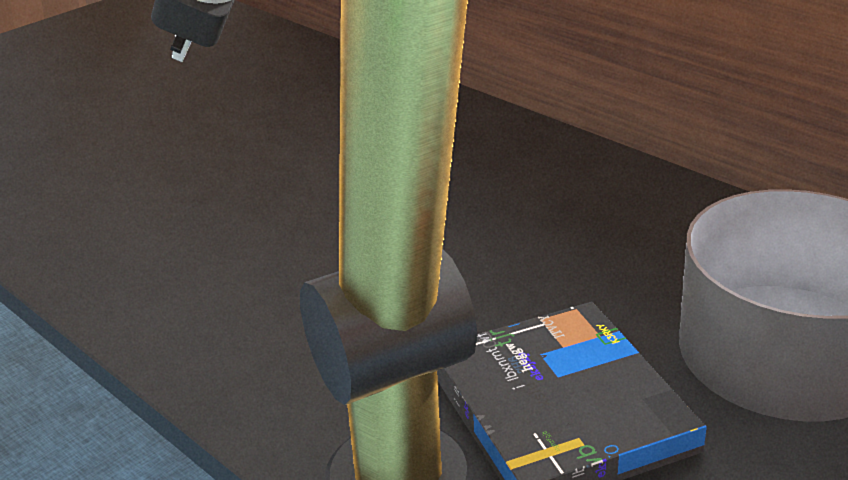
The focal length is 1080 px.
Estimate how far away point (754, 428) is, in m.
0.776
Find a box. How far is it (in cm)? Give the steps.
Pixel: (569, 401)
Endpoints: (471, 433), (655, 371)
Size in the image = sqrt((655 - 471)**2 + (433 - 371)**2) = 194 px
Actual size ~ 14.4 cm
Depth = focal length * actual size / size in the image = 1080 * 14.4 / 194 = 80.2 cm
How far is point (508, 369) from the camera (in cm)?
80.2
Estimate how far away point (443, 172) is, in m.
0.541
